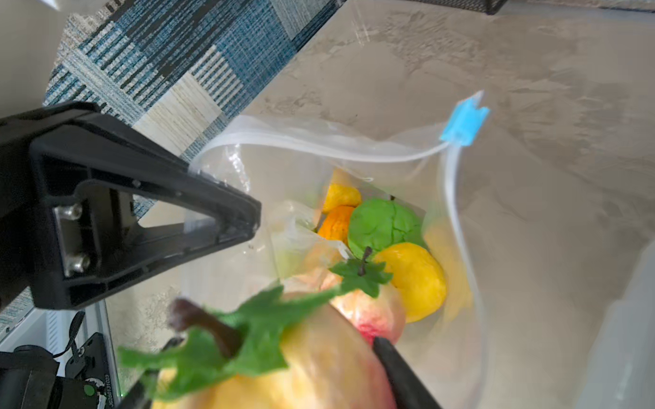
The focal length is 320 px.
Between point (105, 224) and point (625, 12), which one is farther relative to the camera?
point (625, 12)

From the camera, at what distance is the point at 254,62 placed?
0.64 m

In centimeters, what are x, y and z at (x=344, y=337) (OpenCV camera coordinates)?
(0.3, 2.8, 7.7)

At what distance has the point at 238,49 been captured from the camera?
60.6cm

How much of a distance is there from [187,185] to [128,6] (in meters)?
0.52

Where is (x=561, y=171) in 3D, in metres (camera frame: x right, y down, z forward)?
(0.213, -0.031, 0.333)

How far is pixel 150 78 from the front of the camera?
52.6 cm

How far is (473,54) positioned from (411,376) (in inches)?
17.87

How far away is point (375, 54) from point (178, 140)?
0.41 m

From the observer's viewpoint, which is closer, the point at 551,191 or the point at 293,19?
the point at 551,191

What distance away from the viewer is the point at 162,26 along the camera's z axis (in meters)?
0.50

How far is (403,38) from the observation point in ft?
1.68

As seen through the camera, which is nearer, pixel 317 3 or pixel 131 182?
pixel 131 182

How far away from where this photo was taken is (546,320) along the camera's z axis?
286mm

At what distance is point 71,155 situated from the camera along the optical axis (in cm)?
9.3

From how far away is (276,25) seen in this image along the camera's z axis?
2.079 feet

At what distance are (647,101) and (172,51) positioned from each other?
0.63 m
